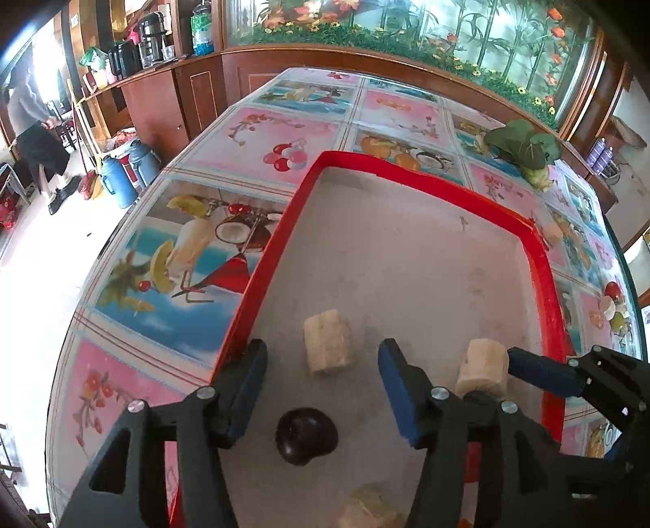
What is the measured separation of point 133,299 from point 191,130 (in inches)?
52.19

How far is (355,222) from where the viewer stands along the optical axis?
169 millimetres

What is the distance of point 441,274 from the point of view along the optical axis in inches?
6.12

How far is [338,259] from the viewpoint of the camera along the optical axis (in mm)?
153

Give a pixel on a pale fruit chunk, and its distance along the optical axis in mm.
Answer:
(327, 341), 109 mm

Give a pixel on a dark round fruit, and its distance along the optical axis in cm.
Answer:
(307,441), 8.7 cm

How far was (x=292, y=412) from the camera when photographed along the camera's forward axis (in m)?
0.10

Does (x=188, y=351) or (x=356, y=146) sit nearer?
(x=188, y=351)

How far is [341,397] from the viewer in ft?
0.38

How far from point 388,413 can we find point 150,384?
0.13m

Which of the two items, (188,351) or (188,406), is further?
(188,351)

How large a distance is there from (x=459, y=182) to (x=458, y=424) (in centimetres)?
23.9

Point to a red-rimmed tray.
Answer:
(540, 260)

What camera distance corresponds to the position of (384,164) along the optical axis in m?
0.17

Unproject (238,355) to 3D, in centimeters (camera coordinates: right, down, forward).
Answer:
(-3.9, 3.6, 11.0)

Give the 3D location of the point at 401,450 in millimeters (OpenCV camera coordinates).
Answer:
(41, 88, 102)

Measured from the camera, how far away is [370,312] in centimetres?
13.8

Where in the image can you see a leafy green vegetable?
(524, 148)

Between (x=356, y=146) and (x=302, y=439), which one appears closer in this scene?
(x=302, y=439)

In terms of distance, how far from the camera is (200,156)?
0.19 meters

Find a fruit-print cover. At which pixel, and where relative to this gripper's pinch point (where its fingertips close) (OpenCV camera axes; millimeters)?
(195, 252), offset (-83, -53, 19)

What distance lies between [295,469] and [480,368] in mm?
105
